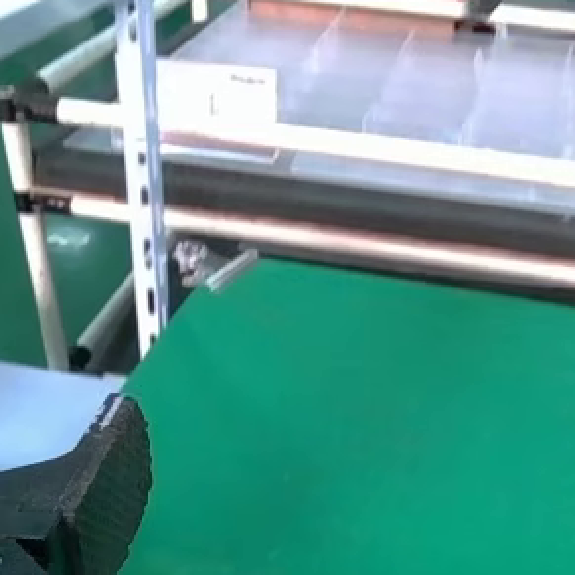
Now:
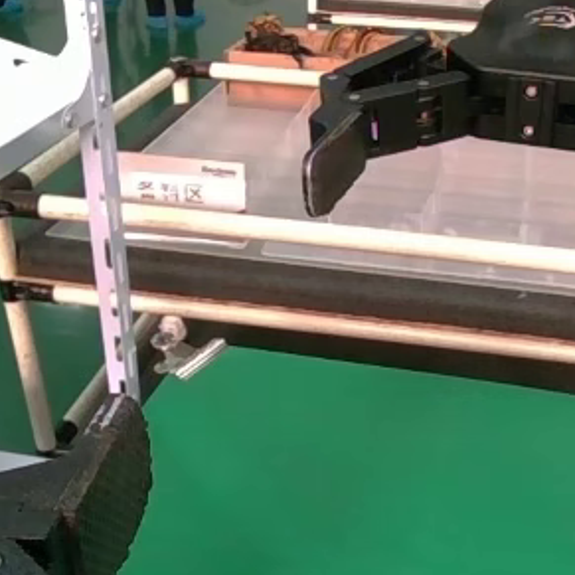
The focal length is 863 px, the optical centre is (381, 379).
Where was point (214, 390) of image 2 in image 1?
[246, 303]
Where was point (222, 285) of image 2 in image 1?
[250, 200]
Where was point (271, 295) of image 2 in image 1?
[301, 212]
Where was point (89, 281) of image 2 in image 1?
[111, 188]
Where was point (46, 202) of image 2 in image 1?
[65, 107]
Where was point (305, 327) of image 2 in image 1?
[336, 246]
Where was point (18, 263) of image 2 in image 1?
[34, 173]
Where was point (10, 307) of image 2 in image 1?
[25, 220]
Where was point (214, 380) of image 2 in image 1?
[246, 293]
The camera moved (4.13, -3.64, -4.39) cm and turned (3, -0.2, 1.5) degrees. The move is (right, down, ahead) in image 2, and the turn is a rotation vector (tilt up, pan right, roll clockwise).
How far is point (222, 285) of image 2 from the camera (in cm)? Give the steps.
Same point in image 1: (250, 200)
Lens distortion: small
With the camera's turn undone = (250, 200) rotated by (-3, 0.2, -1.5) degrees = (250, 250)
Shift in y = 250 − 285 = -35 px
Pixels from centre = 250 − 379 = -129 px
Depth = (focal length × move down − pixels from centre × move ahead) ÷ shift = (863 × (-3.64) − (-129) × (-4.39)) ÷ (-35) = (-3141.32 − 566.31) ÷ (-35) = -3707.63 ÷ (-35) = 105.9 cm
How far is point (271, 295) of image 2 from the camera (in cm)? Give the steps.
Same point in image 1: (301, 212)
Lens distortion: small
With the camera's turn undone = (301, 212) rotated by (-3, 0.2, -1.5) degrees = (301, 261)
Shift in y = 261 − 295 = -34 px
Pixels from centre = 261 − 379 = -118 px
Depth = (focal length × move down − pixels from centre × move ahead) ÷ shift = (863 × (-3.64) − (-118) × (-4.39)) ÷ (-34) = (-3141.32 − 518.02) ÷ (-34) = -3659.34 ÷ (-34) = 107.6 cm
